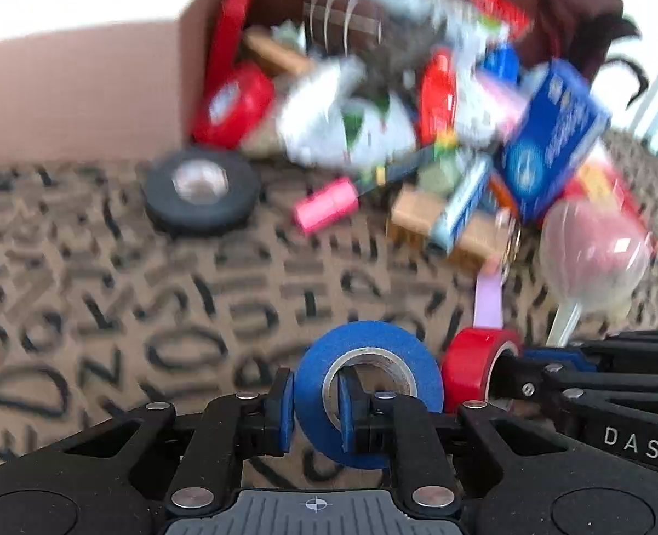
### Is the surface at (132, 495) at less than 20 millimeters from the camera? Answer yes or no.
no

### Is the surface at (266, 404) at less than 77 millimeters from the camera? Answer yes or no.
no

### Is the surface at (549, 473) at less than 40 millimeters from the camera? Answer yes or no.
no

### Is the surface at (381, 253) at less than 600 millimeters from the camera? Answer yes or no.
yes

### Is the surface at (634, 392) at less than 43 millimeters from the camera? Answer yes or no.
no

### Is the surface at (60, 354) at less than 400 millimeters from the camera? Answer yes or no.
yes

